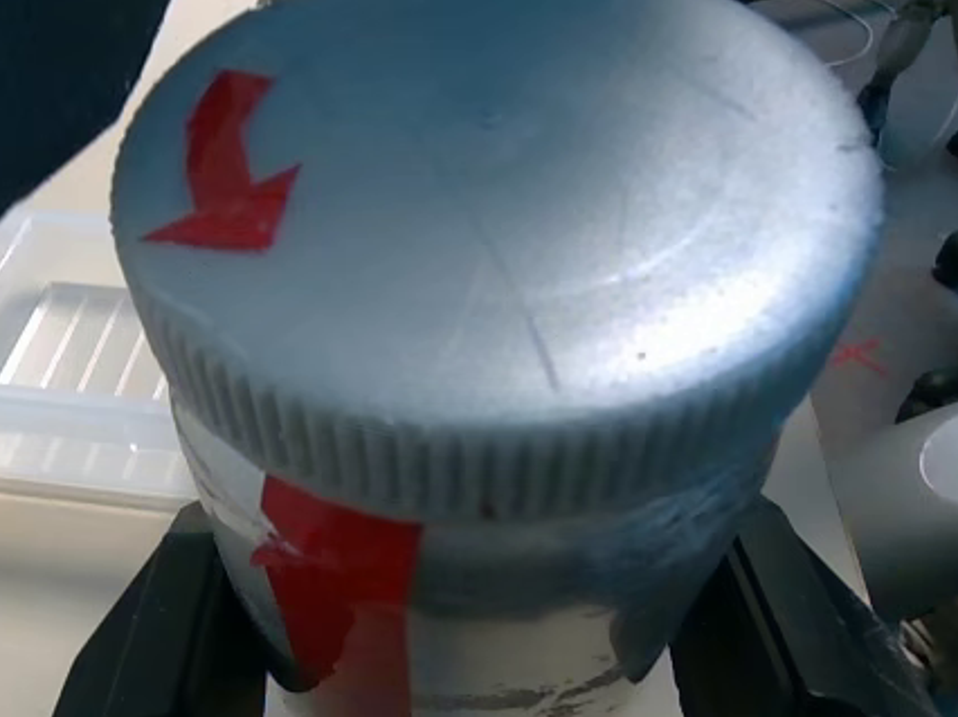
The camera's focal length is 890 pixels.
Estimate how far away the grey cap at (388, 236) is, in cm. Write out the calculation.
Actual span ≈ 5.3 cm
Edge pixels: (115, 236), (875, 236)
Apparent span = 875 - 115 = 760 px
Distance from the camera = focal length · actual span / apparent span = 890 · 5.3 / 760 = 6.2 cm
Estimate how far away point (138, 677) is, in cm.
8.3
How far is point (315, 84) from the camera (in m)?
0.070
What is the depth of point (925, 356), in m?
1.290
